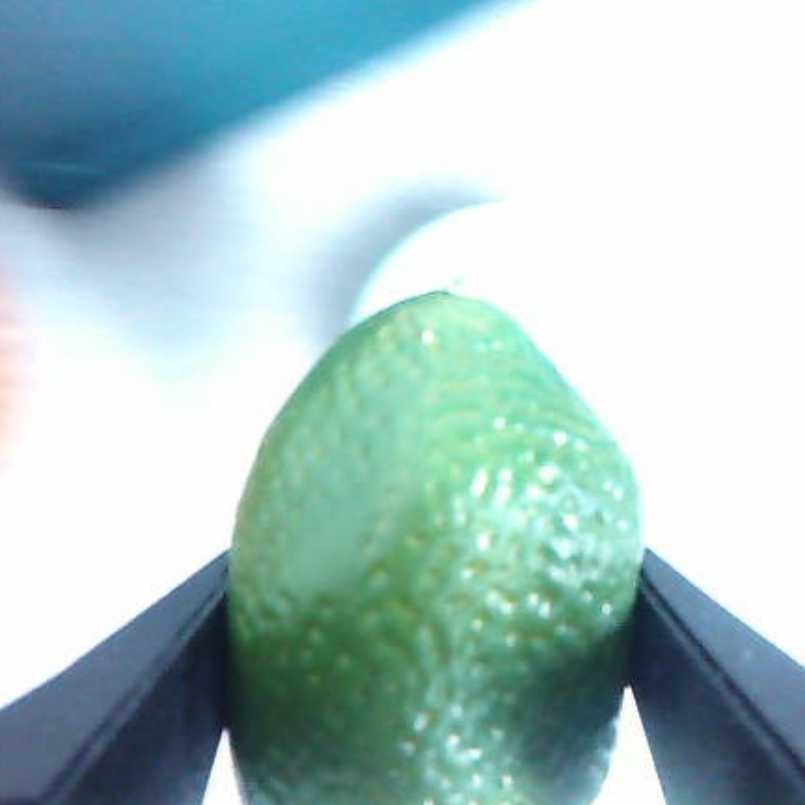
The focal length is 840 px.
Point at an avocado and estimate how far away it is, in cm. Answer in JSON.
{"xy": [438, 569], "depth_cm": 8.5}
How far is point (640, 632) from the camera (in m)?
0.10
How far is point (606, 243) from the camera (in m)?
0.35
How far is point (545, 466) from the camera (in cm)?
9.2
